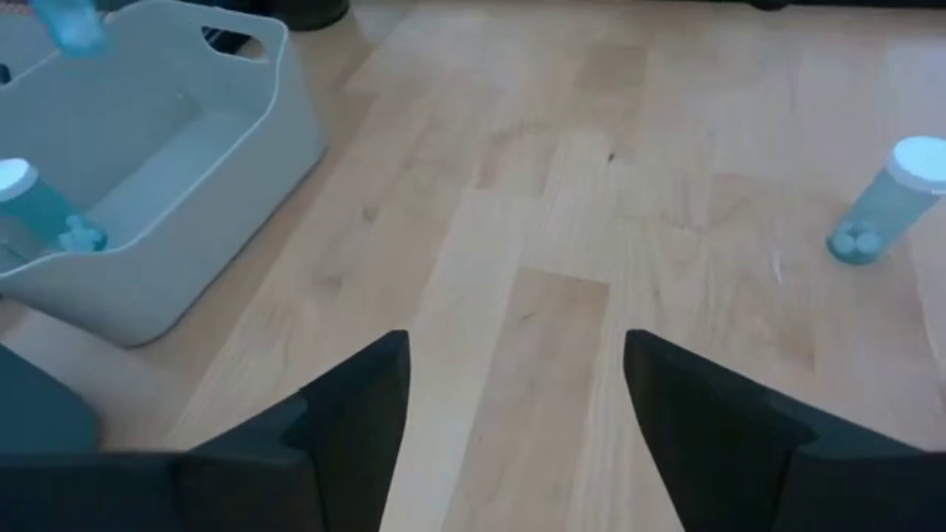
L/R of the bottle located at x=905, y=191 w.r.t. gripper - right
depth at the bottle located at x=905, y=191 - 7.7 inches
Cam-frame end effector up/down to face the bottle located at x=905, y=191 - up
